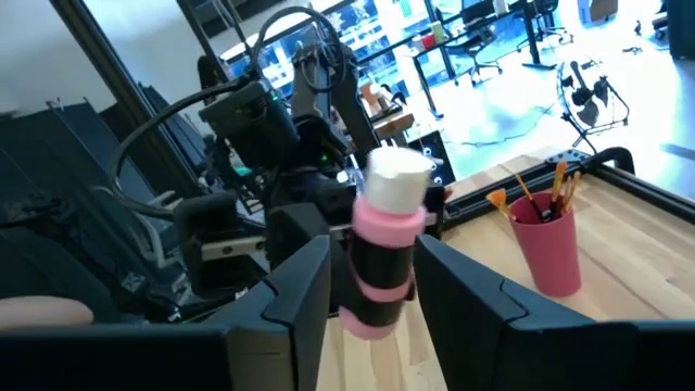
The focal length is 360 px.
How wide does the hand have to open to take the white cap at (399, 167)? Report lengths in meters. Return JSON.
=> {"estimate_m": 0.026}
